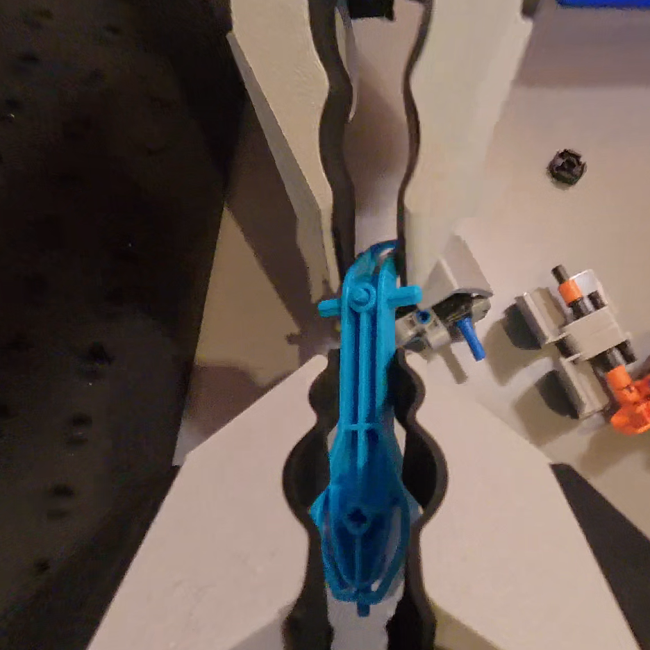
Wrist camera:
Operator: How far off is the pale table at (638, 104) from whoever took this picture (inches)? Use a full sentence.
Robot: The camera depth at the pale table at (638, 104) is 11.3 inches.
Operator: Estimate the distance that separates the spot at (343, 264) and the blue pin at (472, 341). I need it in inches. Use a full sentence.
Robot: The blue pin at (472, 341) lies at a distance from the spot at (343, 264) of about 2.9 inches.
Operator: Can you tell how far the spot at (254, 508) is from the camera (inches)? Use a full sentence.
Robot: The camera sees the spot at (254, 508) at a depth of 3.2 inches.
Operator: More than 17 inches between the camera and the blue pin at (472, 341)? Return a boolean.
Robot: False
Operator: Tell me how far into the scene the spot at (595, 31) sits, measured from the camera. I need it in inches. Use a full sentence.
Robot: The distance from the camera to the spot at (595, 31) is 11.9 inches.
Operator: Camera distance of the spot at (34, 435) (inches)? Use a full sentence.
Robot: From the viewpoint of this photo, the spot at (34, 435) is 6.7 inches away.
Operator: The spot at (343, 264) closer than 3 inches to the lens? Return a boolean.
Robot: False
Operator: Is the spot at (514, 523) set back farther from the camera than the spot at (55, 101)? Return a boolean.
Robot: False
